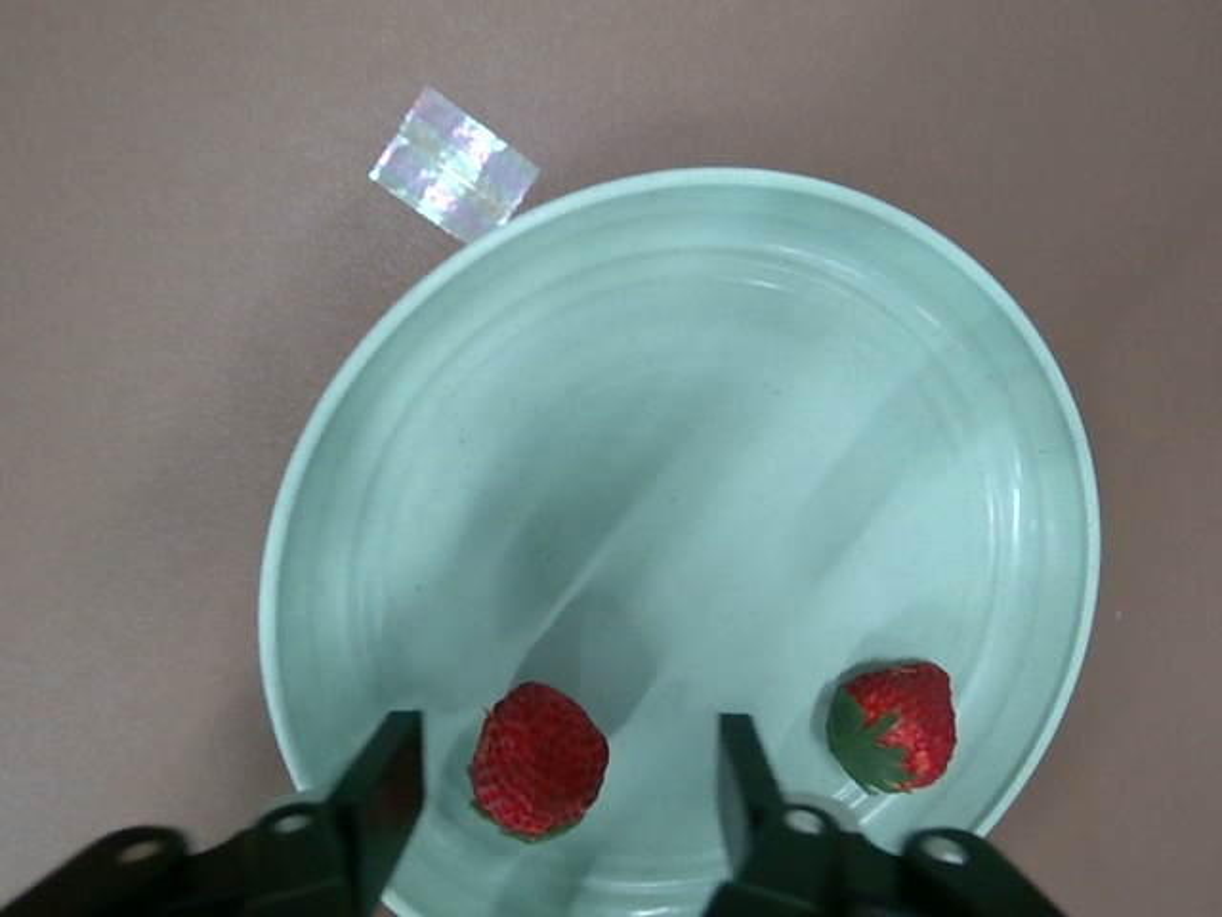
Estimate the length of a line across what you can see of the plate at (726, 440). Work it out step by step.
Physical size ≈ 19.4 cm
Edges: (266, 543), (1098, 543)
Size in pixels = 1098 - 266 = 832 px
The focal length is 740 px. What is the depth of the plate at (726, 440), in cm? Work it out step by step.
Distance from the camera = focal length × physical size / size in pixels = 740 × 19.4 / 832 = 17.3 cm
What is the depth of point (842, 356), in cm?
18.2
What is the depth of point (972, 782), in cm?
20.1
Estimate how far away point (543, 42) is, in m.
0.161
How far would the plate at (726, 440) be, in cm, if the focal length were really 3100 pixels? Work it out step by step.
Distance from the camera = focal length × physical size / size in pixels = 3100 × 19.4 / 832 = 72.3 cm
